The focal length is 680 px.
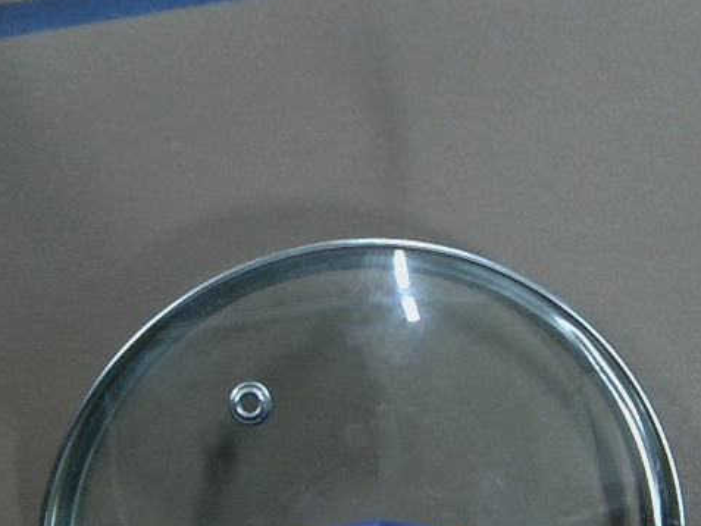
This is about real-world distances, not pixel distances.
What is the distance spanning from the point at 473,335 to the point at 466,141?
57 millimetres

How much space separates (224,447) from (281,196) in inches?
3.07

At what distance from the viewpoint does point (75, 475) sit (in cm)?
20.2

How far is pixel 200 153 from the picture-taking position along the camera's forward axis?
20.3cm

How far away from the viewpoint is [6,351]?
0.207 meters

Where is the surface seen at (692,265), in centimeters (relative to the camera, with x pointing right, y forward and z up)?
(10.1, 20.3, -0.1)

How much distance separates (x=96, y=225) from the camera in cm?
20.4

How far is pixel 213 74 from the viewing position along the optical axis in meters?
0.202

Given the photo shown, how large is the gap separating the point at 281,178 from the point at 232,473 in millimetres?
90

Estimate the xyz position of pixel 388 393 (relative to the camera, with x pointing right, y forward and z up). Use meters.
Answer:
(0.011, 0.205, -0.039)

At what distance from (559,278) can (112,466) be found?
14.6cm

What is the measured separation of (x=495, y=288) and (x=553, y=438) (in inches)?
1.88

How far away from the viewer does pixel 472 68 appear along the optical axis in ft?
0.659

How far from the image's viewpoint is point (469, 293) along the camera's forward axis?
0.667ft

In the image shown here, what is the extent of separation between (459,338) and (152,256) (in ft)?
0.312

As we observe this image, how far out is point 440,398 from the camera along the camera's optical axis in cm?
20.4

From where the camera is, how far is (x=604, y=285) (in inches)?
8.02

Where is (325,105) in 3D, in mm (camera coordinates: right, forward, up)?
(-7, 202, 47)
